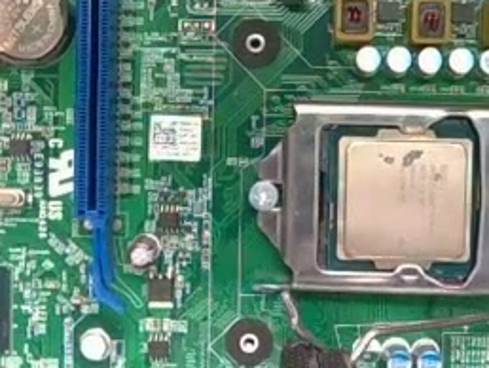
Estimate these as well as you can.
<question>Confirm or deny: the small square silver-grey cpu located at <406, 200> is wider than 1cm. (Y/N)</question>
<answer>Y</answer>
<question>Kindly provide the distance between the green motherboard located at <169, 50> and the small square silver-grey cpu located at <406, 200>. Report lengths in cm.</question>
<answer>7</answer>
